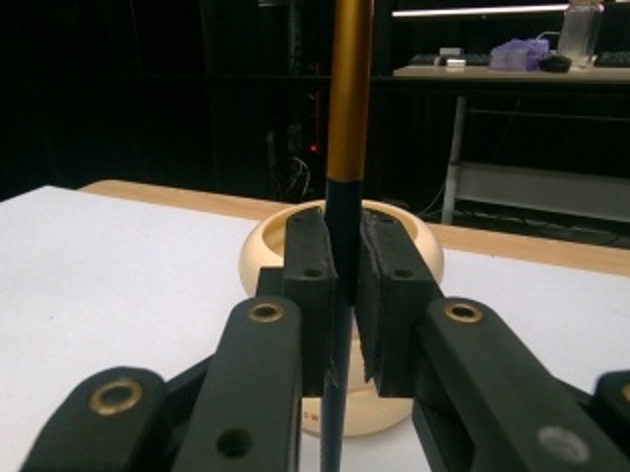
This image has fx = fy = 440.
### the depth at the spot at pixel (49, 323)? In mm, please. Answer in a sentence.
The spot at pixel (49, 323) appears at a camera distance of 327 mm.

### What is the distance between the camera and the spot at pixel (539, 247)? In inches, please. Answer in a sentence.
In this image, the depth of the spot at pixel (539, 247) is roughly 17.4 in.

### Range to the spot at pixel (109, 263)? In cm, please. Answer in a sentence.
The camera is separated from the spot at pixel (109, 263) by 41.0 cm.

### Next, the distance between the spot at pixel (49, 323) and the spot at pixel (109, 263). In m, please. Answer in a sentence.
The 3D distance between the spot at pixel (49, 323) and the spot at pixel (109, 263) comes to 0.093 m.

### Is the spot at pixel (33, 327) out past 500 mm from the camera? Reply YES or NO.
NO

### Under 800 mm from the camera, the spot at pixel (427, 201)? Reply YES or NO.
NO

